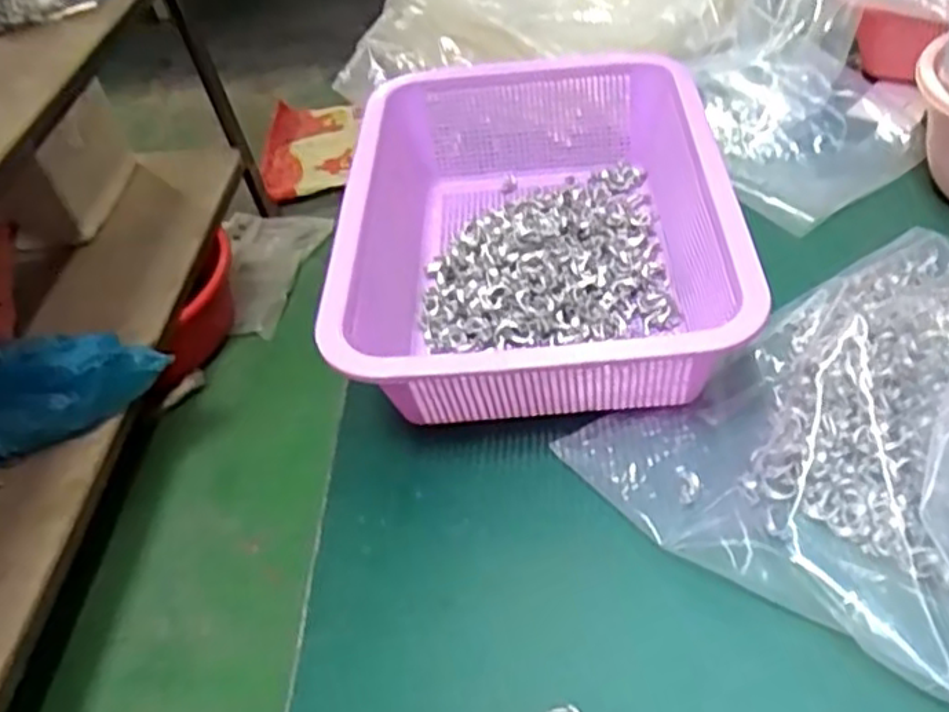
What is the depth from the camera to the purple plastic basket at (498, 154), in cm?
50.6
